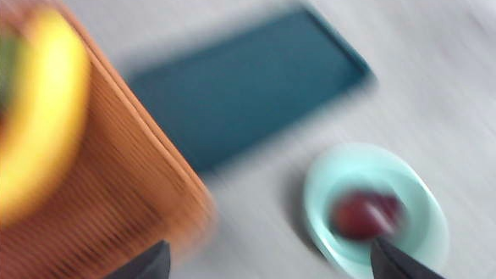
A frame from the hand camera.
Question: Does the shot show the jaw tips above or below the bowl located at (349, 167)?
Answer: below

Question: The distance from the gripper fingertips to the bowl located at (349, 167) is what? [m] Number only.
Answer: 0.313

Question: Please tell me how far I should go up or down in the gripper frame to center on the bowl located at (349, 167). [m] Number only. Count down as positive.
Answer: 0.088

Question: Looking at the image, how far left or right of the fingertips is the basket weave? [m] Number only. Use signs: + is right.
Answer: -0.132

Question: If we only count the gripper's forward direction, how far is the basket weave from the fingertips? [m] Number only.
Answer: 0.213

